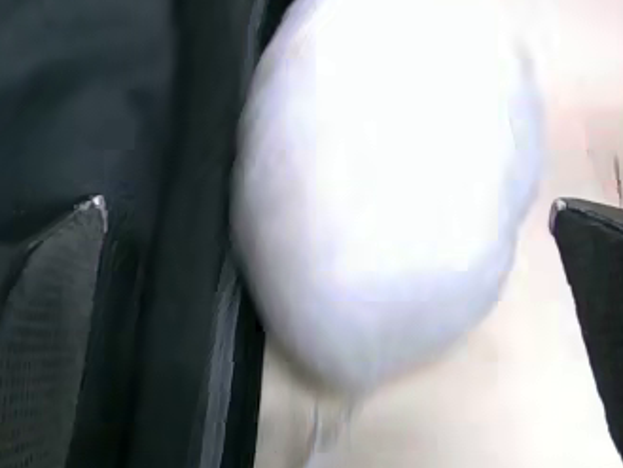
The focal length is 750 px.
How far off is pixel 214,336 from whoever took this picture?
Somewhere near 139 mm.
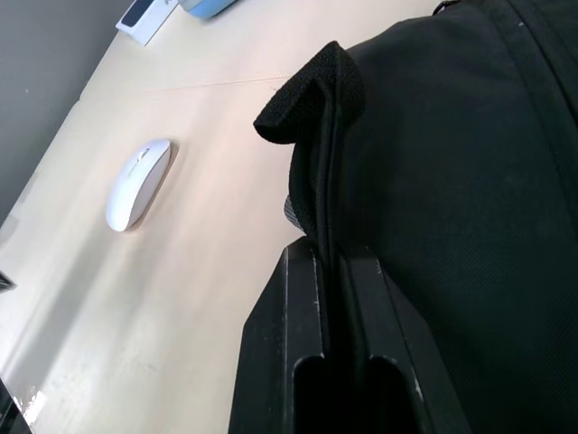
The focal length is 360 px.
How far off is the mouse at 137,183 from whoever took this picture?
Somewhere near 347 mm.
